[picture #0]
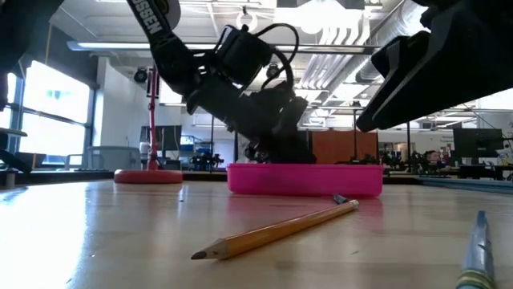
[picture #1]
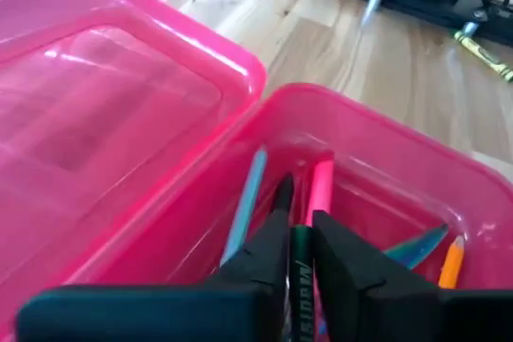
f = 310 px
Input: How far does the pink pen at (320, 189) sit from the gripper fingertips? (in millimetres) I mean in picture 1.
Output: 49 millimeters
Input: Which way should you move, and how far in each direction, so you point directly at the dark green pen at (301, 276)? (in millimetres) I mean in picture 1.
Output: left 3 millimeters and down 3 millimeters
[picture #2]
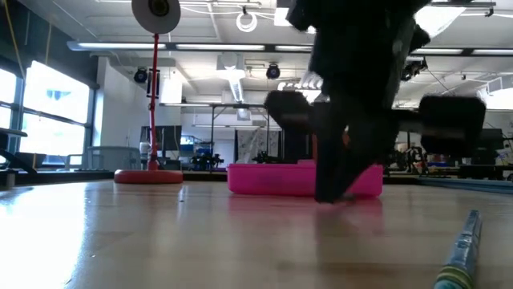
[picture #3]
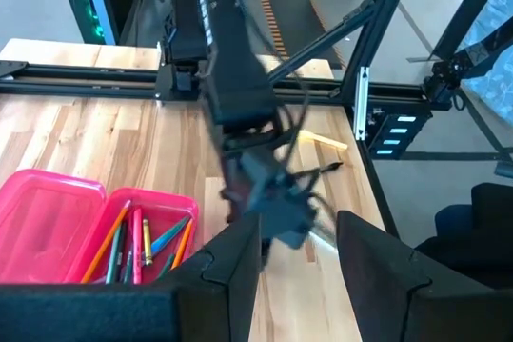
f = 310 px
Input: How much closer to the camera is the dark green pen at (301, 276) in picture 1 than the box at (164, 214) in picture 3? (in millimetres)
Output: 411 millimeters
